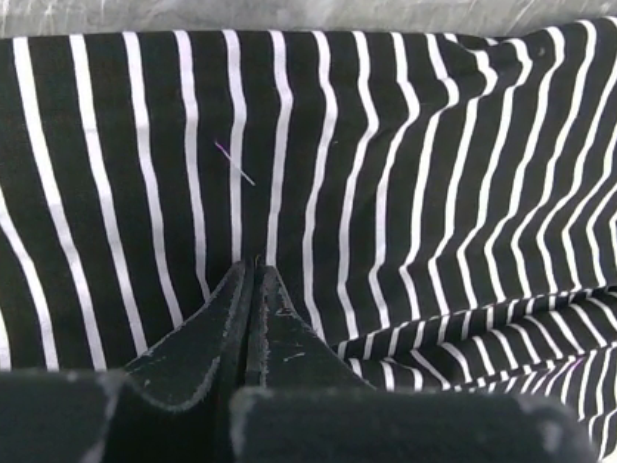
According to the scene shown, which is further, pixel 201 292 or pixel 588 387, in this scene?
pixel 588 387

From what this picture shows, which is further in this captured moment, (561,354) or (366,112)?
(561,354)

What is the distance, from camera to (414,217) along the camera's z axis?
0.17m

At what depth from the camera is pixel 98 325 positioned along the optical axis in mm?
142

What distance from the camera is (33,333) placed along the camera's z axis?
0.446 feet

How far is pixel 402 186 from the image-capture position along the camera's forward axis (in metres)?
0.16

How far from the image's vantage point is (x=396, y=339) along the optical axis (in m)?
0.18

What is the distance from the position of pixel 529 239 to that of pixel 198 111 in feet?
0.40

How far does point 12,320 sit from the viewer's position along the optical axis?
0.436 ft

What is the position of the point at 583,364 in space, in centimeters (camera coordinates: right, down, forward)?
(10.1, 4.9, 21.9)

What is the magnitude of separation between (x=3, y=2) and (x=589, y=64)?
148 mm

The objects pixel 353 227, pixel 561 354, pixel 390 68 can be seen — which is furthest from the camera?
pixel 561 354

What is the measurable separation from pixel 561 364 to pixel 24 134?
191 millimetres

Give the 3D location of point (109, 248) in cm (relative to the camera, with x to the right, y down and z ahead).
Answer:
(-4.7, 0.4, 13.5)

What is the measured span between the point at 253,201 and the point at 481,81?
0.219ft

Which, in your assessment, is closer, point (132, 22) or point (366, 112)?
point (132, 22)

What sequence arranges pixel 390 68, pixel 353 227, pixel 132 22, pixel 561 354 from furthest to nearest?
pixel 561 354 > pixel 353 227 > pixel 390 68 > pixel 132 22

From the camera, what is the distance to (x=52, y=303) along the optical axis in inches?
5.31

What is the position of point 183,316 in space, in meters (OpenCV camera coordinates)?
(-0.033, 0.022, 0.151)

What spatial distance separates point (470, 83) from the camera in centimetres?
14.8

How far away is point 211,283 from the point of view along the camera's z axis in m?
0.15

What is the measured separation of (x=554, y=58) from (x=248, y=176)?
89mm

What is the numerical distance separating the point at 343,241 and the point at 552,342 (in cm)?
9.6
